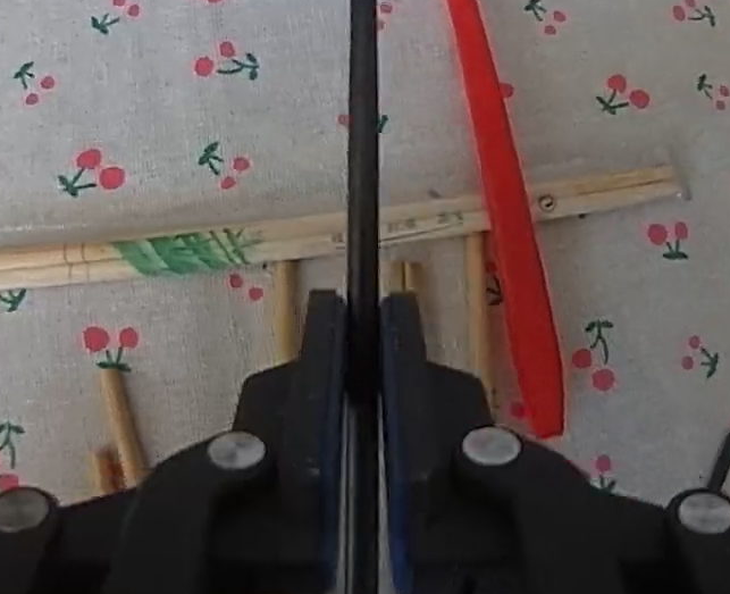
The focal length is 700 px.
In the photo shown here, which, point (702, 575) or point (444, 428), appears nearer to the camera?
point (702, 575)

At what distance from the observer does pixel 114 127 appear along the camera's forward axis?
0.169 m

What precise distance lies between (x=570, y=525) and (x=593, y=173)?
0.126m

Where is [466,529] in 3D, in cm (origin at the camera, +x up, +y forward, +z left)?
(-2.9, 8.3, -1.2)

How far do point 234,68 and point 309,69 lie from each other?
20 millimetres

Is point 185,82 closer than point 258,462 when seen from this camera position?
No

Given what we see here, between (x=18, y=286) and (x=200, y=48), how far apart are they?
0.080 m

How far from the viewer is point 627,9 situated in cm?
19.3

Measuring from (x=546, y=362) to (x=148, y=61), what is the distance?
128mm

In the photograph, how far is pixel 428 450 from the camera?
9.0 cm

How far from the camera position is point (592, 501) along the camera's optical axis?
0.080m

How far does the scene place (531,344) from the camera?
163 mm

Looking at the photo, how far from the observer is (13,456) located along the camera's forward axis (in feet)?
0.500

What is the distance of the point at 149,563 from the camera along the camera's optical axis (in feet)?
0.230

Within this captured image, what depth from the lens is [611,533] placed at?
0.075 meters

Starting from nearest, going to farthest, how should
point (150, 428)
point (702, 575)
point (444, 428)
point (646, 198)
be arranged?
point (702, 575)
point (444, 428)
point (150, 428)
point (646, 198)

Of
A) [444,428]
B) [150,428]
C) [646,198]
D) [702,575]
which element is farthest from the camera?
[646,198]

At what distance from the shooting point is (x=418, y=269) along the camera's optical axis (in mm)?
171

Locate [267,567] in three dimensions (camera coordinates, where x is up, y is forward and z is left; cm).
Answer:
(-3.2, 7.7, 1.1)

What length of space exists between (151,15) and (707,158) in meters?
0.167

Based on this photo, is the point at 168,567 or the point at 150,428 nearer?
the point at 168,567

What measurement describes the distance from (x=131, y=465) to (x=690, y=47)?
0.199 metres

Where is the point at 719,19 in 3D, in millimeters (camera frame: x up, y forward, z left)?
(86, 197, -119)
